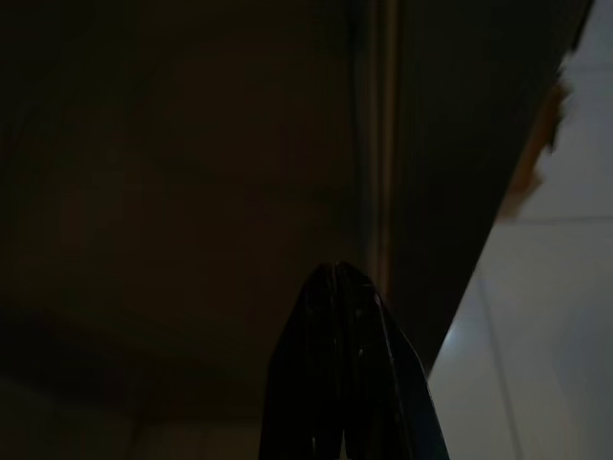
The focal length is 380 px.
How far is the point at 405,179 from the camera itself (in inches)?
4.06

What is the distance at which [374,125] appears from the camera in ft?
0.306

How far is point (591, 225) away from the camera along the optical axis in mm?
810

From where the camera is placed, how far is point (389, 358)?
2.79 inches

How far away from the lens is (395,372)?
7.0 centimetres

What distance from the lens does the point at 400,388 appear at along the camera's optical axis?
68mm

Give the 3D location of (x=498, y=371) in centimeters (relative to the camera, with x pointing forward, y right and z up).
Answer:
(66.8, 33.5, -24.6)

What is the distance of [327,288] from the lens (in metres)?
0.087

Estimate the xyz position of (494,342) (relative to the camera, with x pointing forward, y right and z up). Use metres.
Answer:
(0.691, 0.339, -0.202)

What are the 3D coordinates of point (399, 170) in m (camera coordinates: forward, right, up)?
(0.101, 0.024, 0.016)

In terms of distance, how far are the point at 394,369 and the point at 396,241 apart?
0.175 feet

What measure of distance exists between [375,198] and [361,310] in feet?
0.124

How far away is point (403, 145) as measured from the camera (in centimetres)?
9.6

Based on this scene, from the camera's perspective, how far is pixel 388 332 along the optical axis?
78 mm
